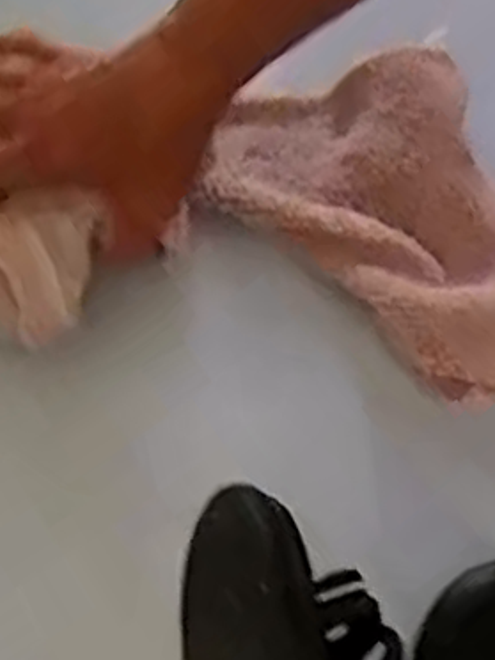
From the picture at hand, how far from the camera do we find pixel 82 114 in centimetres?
47.7

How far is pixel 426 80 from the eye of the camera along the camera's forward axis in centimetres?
59.4

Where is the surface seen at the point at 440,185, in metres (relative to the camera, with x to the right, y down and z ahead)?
(0.108, -0.081, 0.570)

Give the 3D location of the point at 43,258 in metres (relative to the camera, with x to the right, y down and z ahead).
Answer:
(-0.097, -0.035, 0.493)

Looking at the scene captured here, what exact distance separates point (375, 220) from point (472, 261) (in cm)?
5.8

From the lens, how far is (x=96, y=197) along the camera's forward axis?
49.2 centimetres

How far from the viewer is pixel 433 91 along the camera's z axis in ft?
1.939

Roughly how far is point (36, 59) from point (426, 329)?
24.4 centimetres

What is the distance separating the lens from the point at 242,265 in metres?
0.626

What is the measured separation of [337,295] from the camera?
2.134 ft

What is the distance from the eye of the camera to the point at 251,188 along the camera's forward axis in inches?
23.22

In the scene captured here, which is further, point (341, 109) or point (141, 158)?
point (341, 109)

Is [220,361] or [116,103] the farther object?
[220,361]

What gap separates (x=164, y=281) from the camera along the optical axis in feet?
2.013

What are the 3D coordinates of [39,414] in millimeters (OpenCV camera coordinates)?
(-121, 48, 616)

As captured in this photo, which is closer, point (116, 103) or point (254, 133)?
point (116, 103)

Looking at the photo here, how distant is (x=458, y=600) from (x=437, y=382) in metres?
0.117

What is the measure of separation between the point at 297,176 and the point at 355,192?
0.039 meters

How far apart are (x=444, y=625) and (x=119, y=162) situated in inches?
9.98

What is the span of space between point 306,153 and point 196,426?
0.184 meters

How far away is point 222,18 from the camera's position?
0.449 meters
